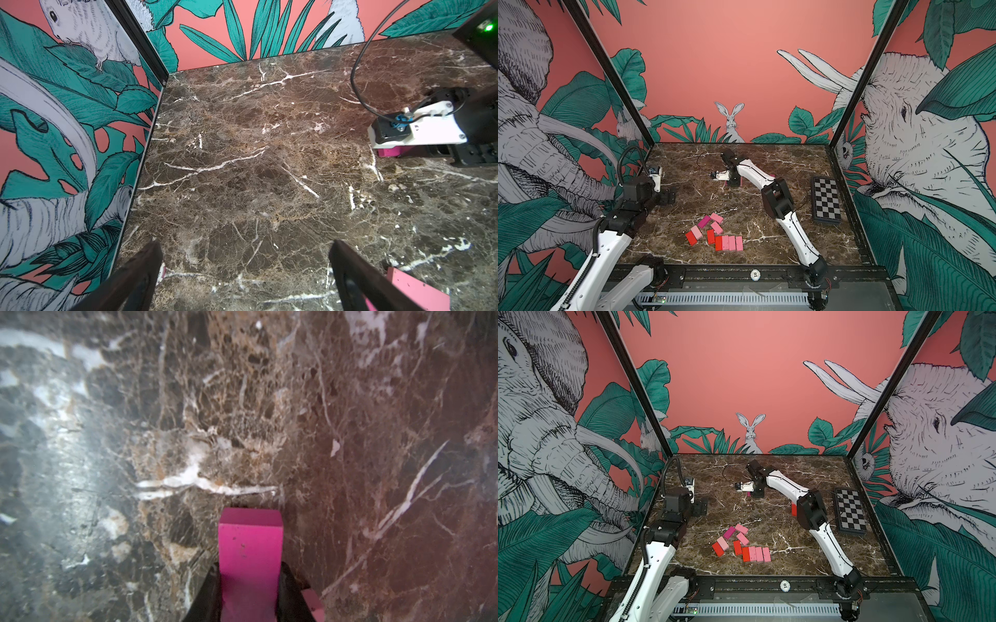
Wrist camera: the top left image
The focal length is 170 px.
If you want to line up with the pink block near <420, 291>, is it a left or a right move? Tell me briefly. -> right
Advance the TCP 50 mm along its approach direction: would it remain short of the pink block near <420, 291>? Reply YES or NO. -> YES.
